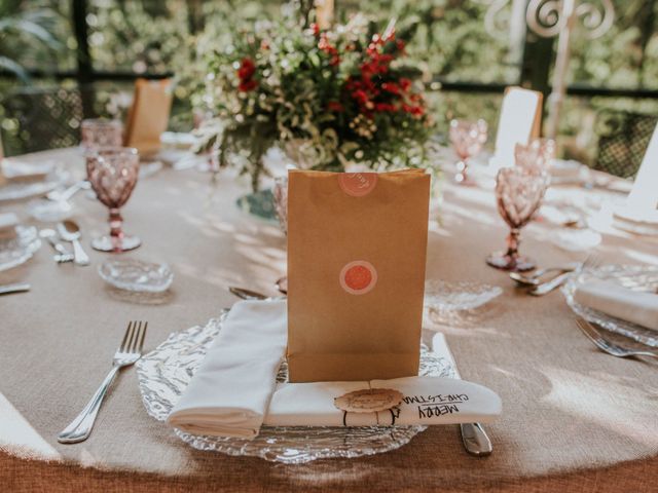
Input: Please report the distance between the lens and the silver fork at (96, 402). In centimeters, please. Roughly is fine. Just the number.
Output: 90
Input: Which is more close to camera, the glass charger plate at (272, 439) or pixel (52, 301)?
Output: glass charger plate at (272, 439)
Input: Please give distance of the silver knife at (473, 429) from the glass charger plate at (272, 439). In centimeters, please. Roughly is fine. Just the number.
Output: 19
